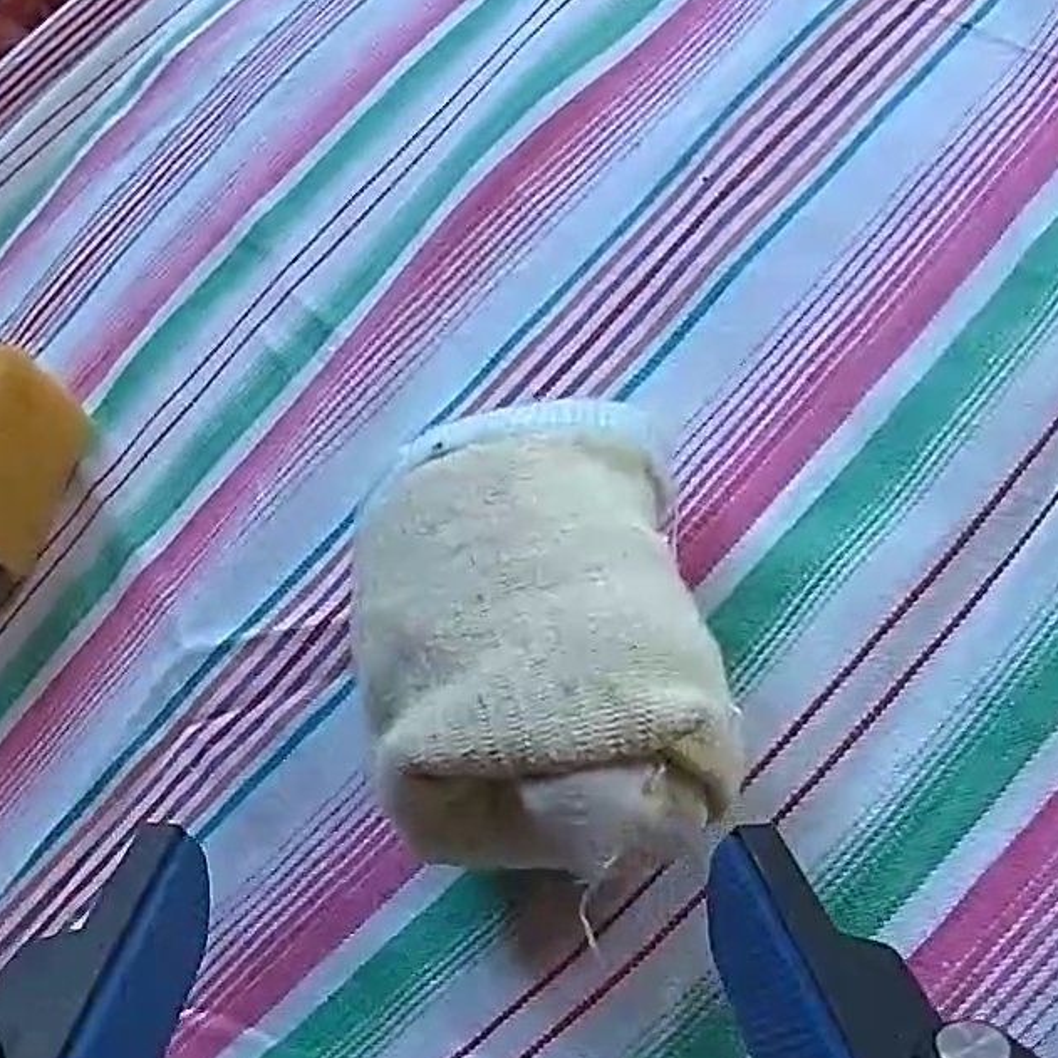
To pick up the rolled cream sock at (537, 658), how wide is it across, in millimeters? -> About 52mm across.
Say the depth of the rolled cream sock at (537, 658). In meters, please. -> 0.14m or so.
